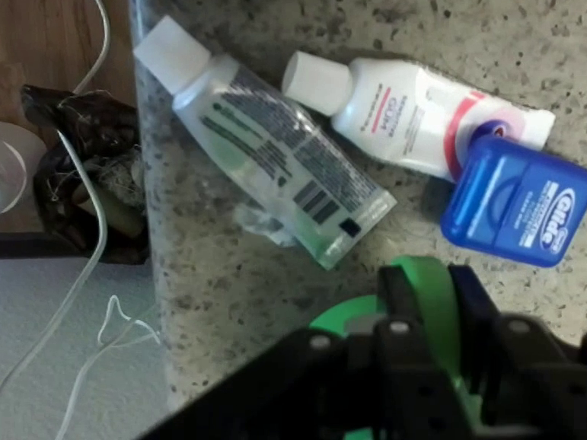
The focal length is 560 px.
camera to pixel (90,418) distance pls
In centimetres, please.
Close to 73.8 cm.

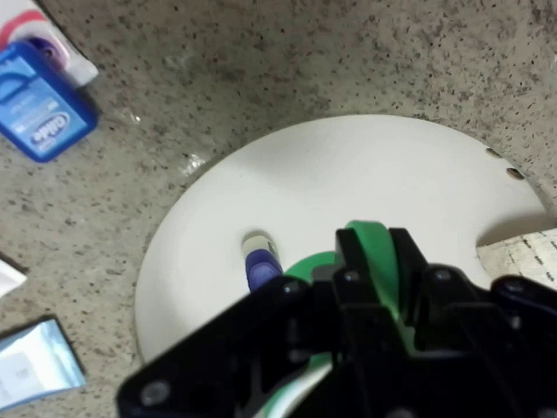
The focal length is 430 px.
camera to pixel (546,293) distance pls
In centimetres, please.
Close to 11.4 cm.

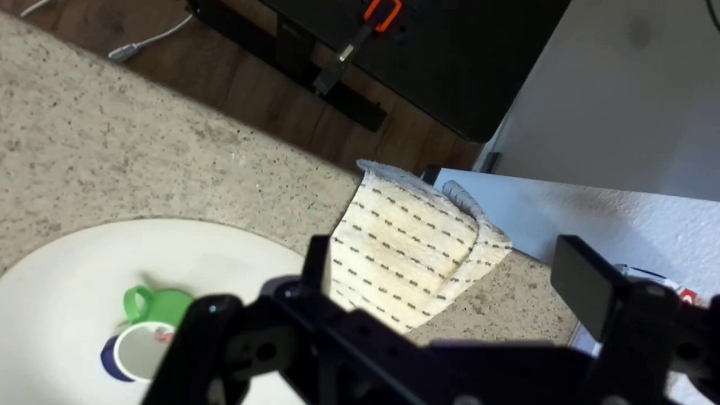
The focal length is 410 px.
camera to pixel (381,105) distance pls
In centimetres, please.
Close to 131.2 cm.

